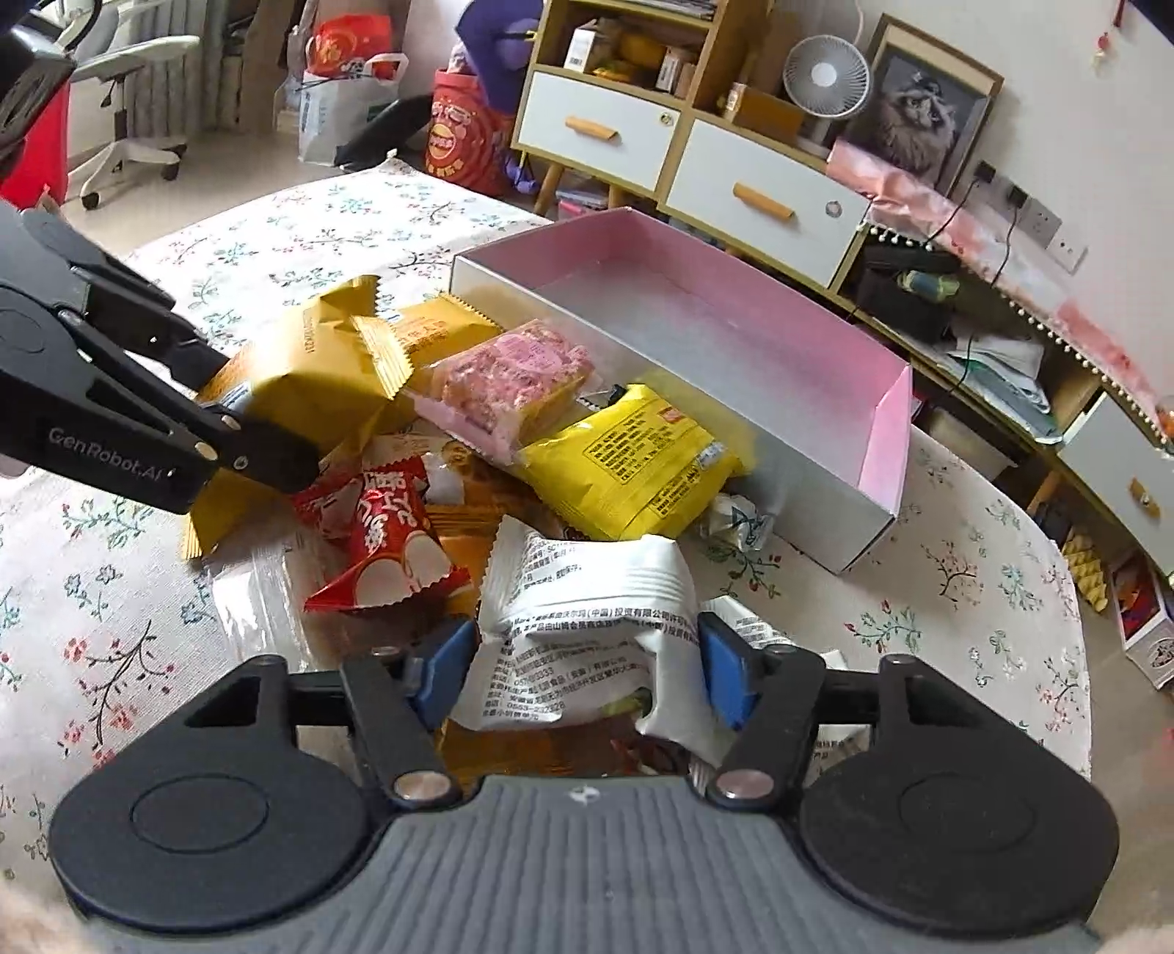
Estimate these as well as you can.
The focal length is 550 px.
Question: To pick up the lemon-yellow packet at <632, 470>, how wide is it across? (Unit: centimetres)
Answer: Around 5.3 cm, I'd say.

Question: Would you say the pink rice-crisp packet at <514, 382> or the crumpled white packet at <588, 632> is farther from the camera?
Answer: The more distant is the pink rice-crisp packet.

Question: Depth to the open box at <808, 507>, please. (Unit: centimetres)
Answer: It's roughly 22.9 cm from the lens.

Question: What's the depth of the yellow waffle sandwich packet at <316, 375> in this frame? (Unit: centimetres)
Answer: I'd say 15.1 cm.

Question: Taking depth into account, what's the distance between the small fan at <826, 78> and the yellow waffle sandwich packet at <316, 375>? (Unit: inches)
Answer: About 43.5 in, straight-line.

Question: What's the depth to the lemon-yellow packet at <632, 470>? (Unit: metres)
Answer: Maybe 0.185 m.

